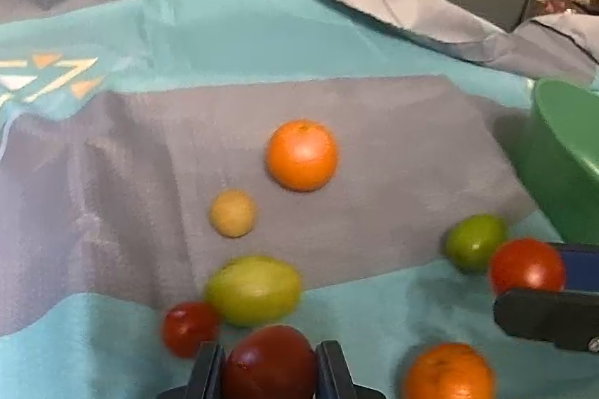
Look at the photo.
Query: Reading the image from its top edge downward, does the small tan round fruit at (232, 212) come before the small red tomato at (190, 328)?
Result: yes
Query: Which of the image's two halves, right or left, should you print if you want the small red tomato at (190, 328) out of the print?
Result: right
